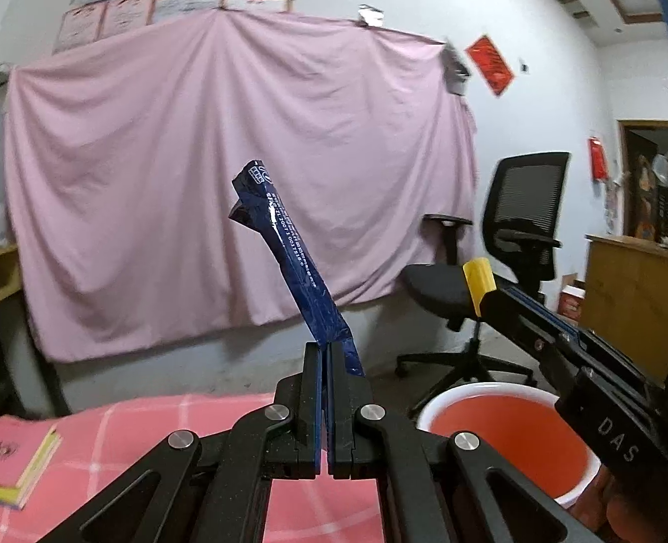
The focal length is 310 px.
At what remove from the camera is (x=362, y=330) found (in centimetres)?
123.3

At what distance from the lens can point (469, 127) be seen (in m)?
1.23

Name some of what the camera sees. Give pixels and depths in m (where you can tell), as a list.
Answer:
- black office chair (517, 245)
- pink sheet (219, 175): 0.876 m
- pink checked cloth (157, 420): 0.279 m
- blue snack wrapper (290, 260): 0.127 m

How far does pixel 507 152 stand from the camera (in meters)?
1.39

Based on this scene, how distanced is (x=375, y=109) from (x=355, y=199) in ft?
1.23

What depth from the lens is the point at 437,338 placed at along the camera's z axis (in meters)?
1.39

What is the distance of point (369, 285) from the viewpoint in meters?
1.17

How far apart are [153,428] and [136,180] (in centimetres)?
81.5

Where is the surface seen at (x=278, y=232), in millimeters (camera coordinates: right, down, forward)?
(-23, -17, 127)

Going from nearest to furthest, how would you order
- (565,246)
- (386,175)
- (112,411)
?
(112,411) < (386,175) < (565,246)

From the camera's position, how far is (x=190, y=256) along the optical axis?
899 mm

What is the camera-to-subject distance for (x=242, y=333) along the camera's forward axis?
1040mm

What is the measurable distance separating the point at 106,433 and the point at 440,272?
3.628 ft

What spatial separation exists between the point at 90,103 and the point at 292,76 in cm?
71.8

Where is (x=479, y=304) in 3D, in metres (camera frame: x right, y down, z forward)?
(0.072, 0.016, 0.139)

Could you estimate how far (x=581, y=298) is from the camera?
5.708ft

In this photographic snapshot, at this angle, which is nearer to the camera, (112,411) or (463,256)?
(112,411)

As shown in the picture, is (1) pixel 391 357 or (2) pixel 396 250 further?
(1) pixel 391 357
